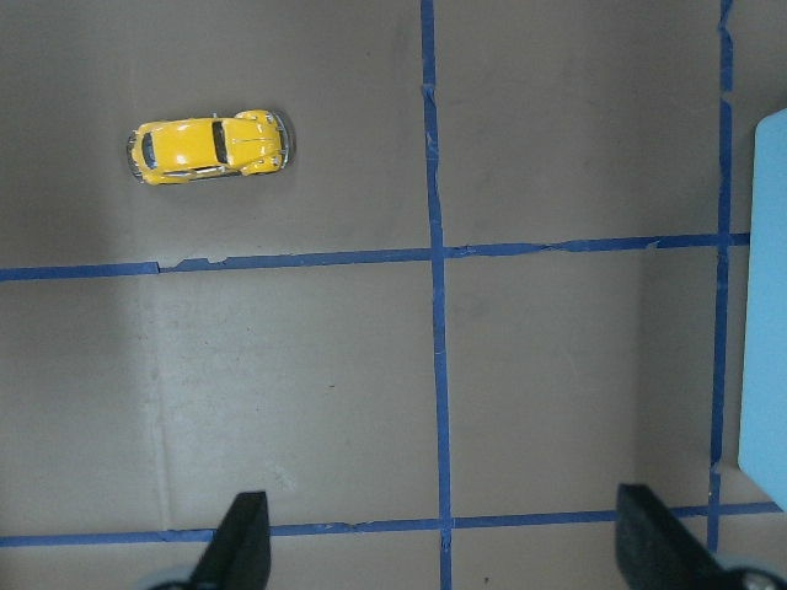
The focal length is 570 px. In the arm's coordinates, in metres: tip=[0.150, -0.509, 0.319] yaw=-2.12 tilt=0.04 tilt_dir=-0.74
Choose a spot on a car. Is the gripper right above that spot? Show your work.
Car: pixel (170, 153)
Spot straight below the gripper: (410, 340)
Offset right in the image ≈ -0.183 m
Offset up in the image ≈ 0.155 m
Image right, in the arm's axes = (cos(yaw), sin(yaw)) = (cos(-2.12), sin(-2.12)) = (-0.522, -0.853)
Image up, in the arm's axes = (-sin(yaw), cos(yaw)) = (0.853, -0.522)
Move = offset right · image right + offset up · image up = -0.183 · (-0.522, -0.853) + 0.155 · (0.853, -0.522) = (0.228, 0.075) m
Goal = tip + move = (0.150, -0.509) + (0.228, 0.075) = (0.378, -0.434) m
Distance to move = √(0.228² + 0.075²) = 0.240 m
Lined up (within 0.02 m)? 0.240 ≥ 0.02, so no
